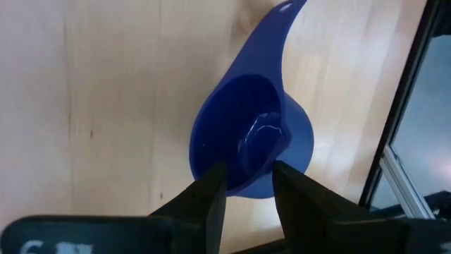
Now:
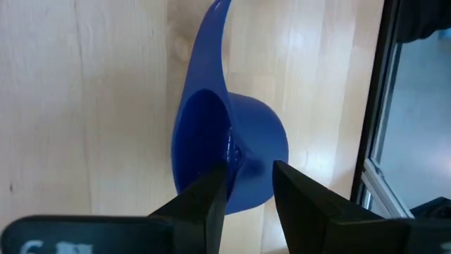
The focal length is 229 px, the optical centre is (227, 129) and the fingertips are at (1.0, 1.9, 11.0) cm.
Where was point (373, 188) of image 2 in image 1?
[389, 173]
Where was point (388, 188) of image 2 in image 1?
[404, 175]
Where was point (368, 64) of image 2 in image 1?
[405, 52]
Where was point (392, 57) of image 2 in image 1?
[424, 51]
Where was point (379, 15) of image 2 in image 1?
[423, 6]
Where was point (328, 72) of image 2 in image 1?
[366, 57]
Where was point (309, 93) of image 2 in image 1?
[347, 76]
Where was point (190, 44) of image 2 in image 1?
[254, 21]
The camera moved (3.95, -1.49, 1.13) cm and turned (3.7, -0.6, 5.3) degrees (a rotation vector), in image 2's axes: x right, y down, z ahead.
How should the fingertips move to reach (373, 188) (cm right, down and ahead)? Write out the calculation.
Match in image 1: (389, 173)
Lens distortion: small
Corrected for the turn = (389, 173) rotated by (-3.7, 0.6, -5.3) degrees = (399, 173)
Disparity in x = 399 - 373 = 26 px
Pixels from centre = 399 - 227 = 172 px
Depth = (focal length × move right - pixels from centre × move ahead) / disparity = (229 × 3.95 - 172 × 1.13) / 26 = (904.55 - 194.36) / 26 = 710.19 / 26 = 27.3 cm
Right of the camera ≈ 17.6 cm
Down from the camera ≈ 7.1 cm
Offset = (right, down, depth) - fingertips = (17.6, 7.1, 27.3) - (1.0, 1.9, 11.0) = (16.6, 5.2, 16.3) cm
If I closed now, would that point be between the fingertips? no
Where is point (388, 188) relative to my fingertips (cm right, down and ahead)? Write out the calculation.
Match in image 1: (404, 175)
Lens distortion: small
Corrected for the turn = (404, 175) rotated by (-3.7, 0.6, -5.3) degrees = (414, 174)
Disparity in x = 414 - 388 = 26 px
Pixels from centre = 414 - 227 = 187 px
Depth = (focal length × move right - pixels from centre × move ahead) / disparity = (229 × 3.95 - 187 × 1.13) / 26 = (904.55 - 211.31) / 26 = 693.24 / 26 = 26.7 cm
Right of the camera ≈ 19.0 cm
Down from the camera ≈ 7.1 cm
Offset = (right, down, depth) - fingertips = (19.0, 7.1, 26.7) - (1.0, 1.9, 11.0) = (18.0, 5.2, 15.7) cm
If I closed now, would that point be between the fingertips? no
